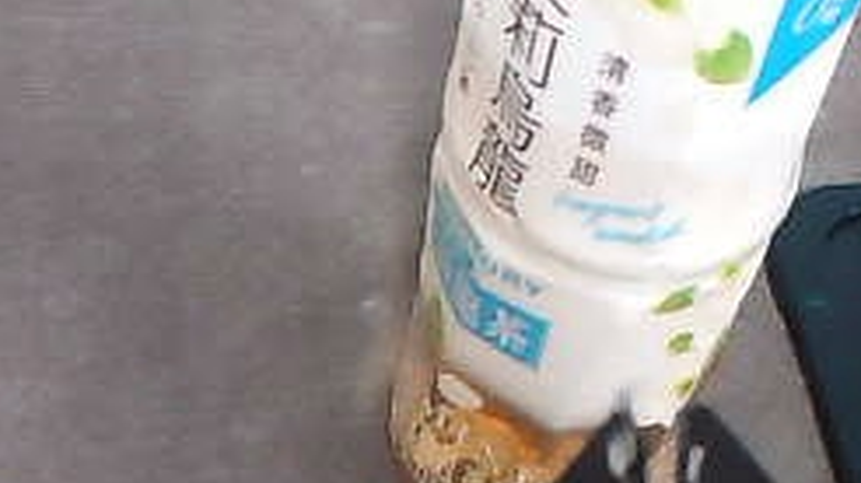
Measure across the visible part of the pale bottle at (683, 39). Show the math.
Physical span ≈ 6.0 cm
Edge pixels: (465, 2), (834, 66)
Span in pixels = sqrt((834 - 465)^2 + (66 - 2)^2) = 375 px
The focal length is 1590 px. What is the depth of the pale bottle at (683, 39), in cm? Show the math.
Distance from the camera = focal length * physical span / span in pixels = 1590 * 6.0 / 375 = 25.4 cm
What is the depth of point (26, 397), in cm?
33.3
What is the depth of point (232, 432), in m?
0.338
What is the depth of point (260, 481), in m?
0.331
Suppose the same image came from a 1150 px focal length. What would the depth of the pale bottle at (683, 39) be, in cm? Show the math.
Distance from the camera = focal length * physical span / span in pixels = 1150 * 6.0 / 375 = 18.4 cm
